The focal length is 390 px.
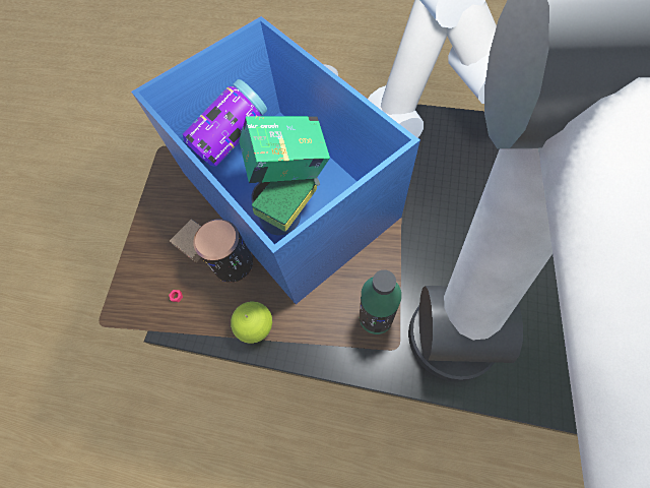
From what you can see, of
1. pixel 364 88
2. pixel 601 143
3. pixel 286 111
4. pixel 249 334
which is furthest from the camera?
pixel 364 88

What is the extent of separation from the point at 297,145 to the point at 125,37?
6.788 ft

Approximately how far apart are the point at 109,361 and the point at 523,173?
57.01 inches

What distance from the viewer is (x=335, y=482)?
1.15 metres

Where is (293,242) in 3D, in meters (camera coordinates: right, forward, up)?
(-0.041, 0.499, 0.002)

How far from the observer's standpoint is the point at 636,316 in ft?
0.66

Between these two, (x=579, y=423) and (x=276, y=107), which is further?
(x=276, y=107)

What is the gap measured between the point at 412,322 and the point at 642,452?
0.43 metres

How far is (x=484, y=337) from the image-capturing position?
50.0 cm

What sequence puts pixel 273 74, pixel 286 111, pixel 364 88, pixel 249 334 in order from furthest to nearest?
pixel 364 88 → pixel 286 111 → pixel 273 74 → pixel 249 334

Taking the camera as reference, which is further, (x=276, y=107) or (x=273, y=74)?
(x=276, y=107)

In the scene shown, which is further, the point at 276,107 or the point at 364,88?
the point at 364,88

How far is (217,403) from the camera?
1260mm

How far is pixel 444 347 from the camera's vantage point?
0.51 m

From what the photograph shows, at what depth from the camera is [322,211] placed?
504 mm

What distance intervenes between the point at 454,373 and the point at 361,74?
1.63 metres

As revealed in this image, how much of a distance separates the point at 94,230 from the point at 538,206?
1.68 m

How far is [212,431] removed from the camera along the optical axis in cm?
122.5

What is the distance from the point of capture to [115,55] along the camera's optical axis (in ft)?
6.66

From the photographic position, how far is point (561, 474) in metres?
1.12

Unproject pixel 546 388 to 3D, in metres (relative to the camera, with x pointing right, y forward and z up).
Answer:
(0.343, 0.599, -0.224)

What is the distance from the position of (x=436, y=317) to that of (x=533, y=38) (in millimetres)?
357

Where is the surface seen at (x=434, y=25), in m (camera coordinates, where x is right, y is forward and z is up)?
(0.154, 0.547, 0.307)
